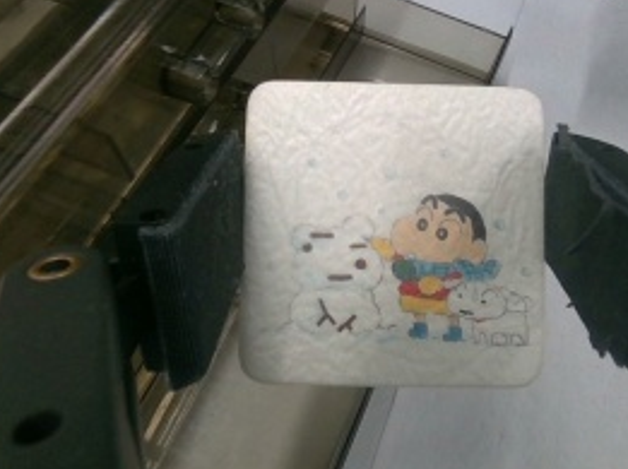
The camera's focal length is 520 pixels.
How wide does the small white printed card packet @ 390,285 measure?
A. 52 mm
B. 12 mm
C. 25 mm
A
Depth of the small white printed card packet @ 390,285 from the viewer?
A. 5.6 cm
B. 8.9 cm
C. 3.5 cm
B
